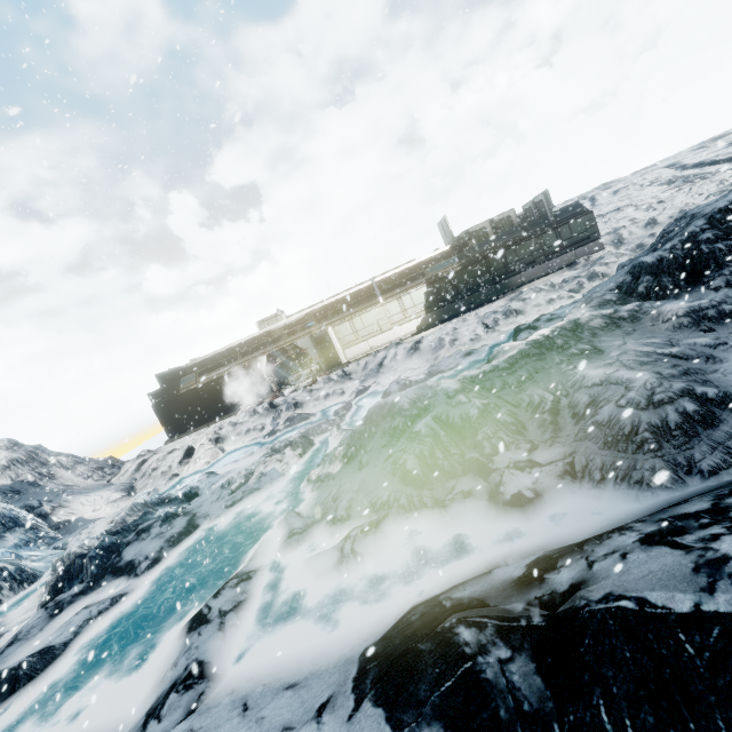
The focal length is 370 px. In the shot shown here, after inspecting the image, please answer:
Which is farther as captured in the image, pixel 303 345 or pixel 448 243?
pixel 448 243

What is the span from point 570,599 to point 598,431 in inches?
154

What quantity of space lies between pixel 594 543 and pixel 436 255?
2441cm

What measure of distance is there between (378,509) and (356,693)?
3805mm

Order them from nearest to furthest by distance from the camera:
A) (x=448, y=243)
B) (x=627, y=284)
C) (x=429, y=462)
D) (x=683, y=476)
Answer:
(x=683, y=476) → (x=429, y=462) → (x=627, y=284) → (x=448, y=243)

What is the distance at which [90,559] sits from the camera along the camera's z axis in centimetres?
1088

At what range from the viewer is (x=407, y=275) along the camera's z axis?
26156 mm

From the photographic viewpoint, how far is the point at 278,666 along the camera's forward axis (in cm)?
539

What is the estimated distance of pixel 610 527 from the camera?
520 centimetres

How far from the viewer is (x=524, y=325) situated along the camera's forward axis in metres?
16.4

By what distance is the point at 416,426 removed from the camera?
884 cm

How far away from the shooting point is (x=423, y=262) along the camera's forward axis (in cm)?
2644

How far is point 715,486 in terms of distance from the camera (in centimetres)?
504

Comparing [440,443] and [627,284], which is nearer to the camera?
[440,443]

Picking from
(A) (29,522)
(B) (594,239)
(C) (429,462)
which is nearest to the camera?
(C) (429,462)

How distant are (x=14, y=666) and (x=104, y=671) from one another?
91.6 inches

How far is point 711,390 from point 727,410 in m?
0.37

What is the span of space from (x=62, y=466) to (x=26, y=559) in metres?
9.16

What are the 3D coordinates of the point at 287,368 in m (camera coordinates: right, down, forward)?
(-7.32, 0.27, 34.22)

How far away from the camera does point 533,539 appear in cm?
572

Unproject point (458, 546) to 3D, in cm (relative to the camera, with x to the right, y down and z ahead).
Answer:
(159, 312, 634)

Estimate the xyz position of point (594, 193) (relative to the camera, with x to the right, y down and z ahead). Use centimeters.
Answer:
(2833, -2137, 4544)

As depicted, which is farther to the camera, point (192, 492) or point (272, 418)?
point (272, 418)
